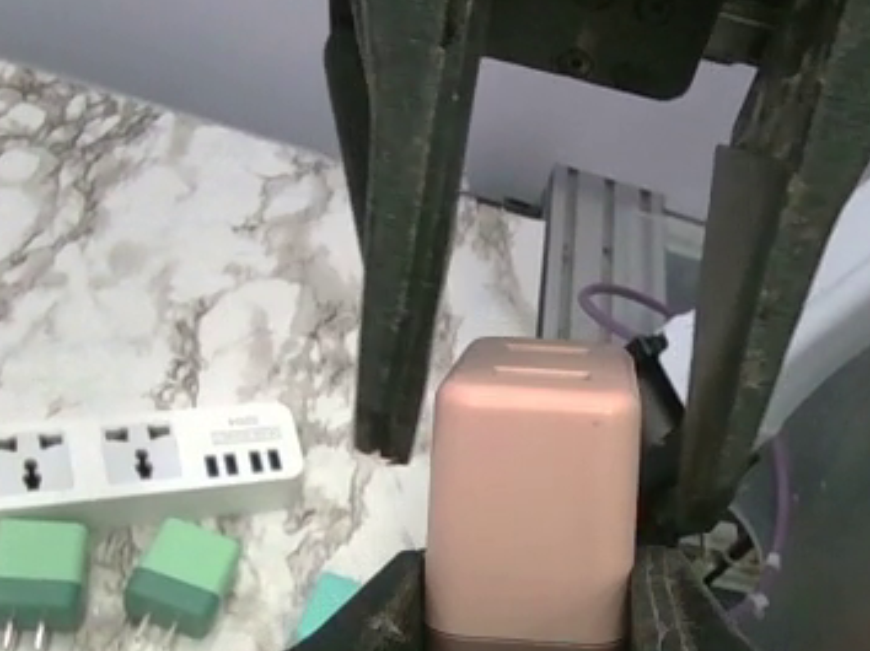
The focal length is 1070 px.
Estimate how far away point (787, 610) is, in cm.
64.3
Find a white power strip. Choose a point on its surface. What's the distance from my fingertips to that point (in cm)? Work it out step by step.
Where the fingertips would meet: pixel (530, 573), depth ≈ 14.9 cm
White power strip: pixel (119, 470), depth ≈ 51.3 cm
Forward = object depth − fingertip depth = 51.3 − 14.9 = 36.4 cm
Right of the fingertips ≈ -21.7 cm
Down from the fingertips ≈ -0.4 cm
Distance = √(forward² + right² + down²) = √(36.4² + (-21.7)² + (-0.4)²) = 42.4 cm
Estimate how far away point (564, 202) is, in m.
0.782
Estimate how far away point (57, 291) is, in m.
0.592
